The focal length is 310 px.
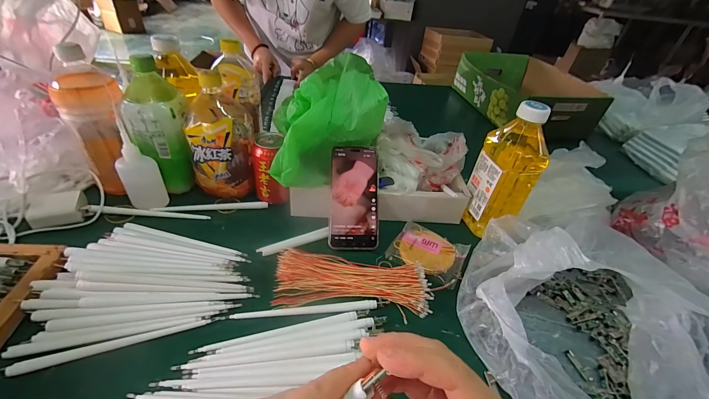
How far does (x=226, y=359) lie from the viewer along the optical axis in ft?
1.11

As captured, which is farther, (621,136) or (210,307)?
(621,136)

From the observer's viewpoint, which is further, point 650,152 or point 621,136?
point 621,136

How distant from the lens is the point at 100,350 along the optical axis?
0.34 m

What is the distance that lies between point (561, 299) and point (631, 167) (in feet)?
2.14

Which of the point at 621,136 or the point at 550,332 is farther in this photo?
the point at 621,136

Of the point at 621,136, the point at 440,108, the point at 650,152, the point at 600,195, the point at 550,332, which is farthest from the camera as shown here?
the point at 440,108

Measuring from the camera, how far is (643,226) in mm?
492

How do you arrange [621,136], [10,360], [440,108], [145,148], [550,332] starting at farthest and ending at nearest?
[440,108] > [621,136] > [145,148] > [550,332] > [10,360]

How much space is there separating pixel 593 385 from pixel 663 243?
0.866ft

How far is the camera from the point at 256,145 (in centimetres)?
49.6

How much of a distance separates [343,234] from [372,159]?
0.424ft

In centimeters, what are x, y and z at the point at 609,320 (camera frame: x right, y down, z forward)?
(34.8, 16.4, 42.0)

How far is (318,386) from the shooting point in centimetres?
15.0

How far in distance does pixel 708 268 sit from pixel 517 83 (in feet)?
3.17

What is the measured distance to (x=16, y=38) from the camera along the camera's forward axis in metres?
0.57

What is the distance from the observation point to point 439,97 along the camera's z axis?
4.066ft

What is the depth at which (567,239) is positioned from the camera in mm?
386

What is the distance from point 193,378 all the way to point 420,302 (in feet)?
0.90

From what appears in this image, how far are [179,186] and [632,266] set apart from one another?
26.58 inches

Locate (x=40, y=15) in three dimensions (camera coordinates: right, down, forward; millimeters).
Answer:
(-594, -349, 584)

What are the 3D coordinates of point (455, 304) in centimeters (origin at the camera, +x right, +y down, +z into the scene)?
(13.7, 14.3, 41.7)

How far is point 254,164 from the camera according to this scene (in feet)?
1.67
